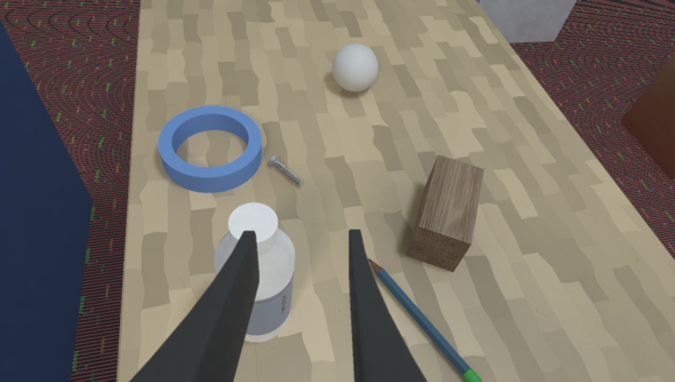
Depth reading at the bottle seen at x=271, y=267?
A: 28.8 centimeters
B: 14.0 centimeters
A

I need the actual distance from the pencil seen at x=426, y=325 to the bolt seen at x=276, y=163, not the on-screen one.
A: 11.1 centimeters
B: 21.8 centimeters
B

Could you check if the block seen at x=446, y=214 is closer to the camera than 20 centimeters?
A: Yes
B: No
B

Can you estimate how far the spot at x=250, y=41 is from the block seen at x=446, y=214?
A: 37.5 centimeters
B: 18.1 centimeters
A

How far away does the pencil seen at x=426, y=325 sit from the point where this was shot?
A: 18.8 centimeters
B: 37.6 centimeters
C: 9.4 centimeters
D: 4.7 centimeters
B

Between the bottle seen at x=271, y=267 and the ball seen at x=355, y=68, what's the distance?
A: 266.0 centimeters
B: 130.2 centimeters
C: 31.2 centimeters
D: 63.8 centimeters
C

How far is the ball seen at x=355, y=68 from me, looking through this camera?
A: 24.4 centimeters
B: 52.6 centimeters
B

